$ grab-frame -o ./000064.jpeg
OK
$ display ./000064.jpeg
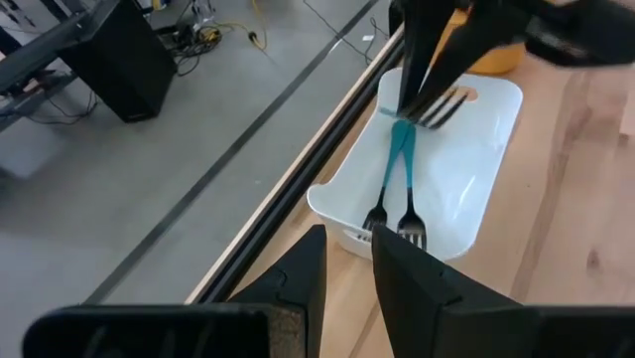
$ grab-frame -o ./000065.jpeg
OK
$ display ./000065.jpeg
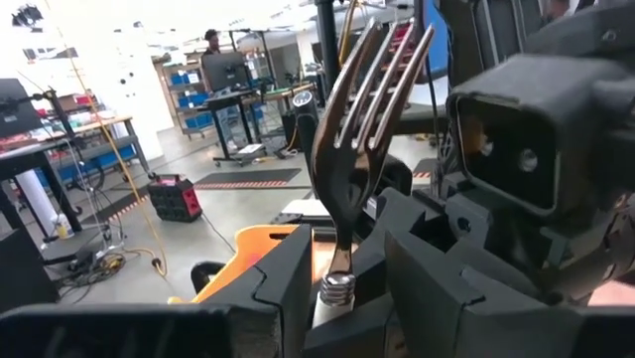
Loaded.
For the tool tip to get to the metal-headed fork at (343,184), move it 0.3cm to the left, 2.0cm up and 0.1cm back.
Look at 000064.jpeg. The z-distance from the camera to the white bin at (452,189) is 33.4cm.
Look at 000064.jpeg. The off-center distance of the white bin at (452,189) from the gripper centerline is 12.6cm to the right.
